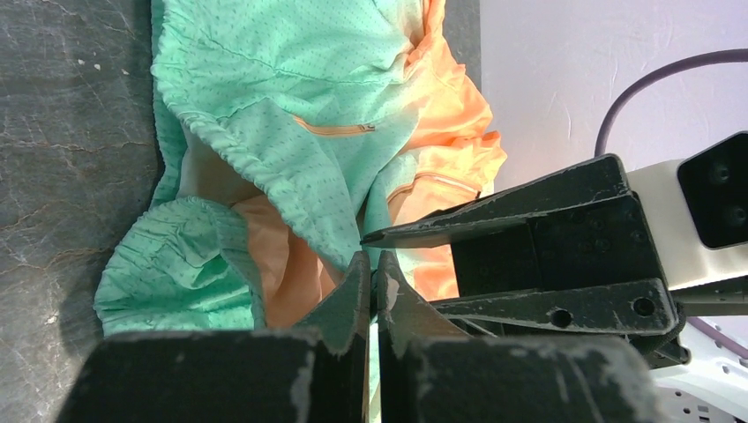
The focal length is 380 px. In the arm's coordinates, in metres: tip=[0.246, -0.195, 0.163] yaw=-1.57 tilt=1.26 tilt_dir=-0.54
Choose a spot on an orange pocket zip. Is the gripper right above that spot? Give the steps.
Orange pocket zip: at (335, 129)
Where the gripper would land: (175, 253)
Error right in the picture ≈ 0.142 m
Error up in the picture ≈ 0.107 m
Picture right, in the arm's axes = (cos(yaw), sin(yaw)) = (cos(-1.57), sin(-1.57)) = (0.001, -1.000)
Picture up, in the arm's axes = (-sin(yaw), cos(yaw)) = (1.000, 0.001)
Move = error right × picture right + error up × picture up = 0.142 × (0.001, -1.000) + 0.107 × (1.000, 0.001) = (0.107, -0.142) m
Target = tip + move = (0.246, -0.195) + (0.107, -0.142) = (0.353, -0.337) m
Distance to move = √(0.107² + (-0.142)²) = 0.178 m
Lined up (within 0.02 m)? 0.178 ≥ 0.02, so no
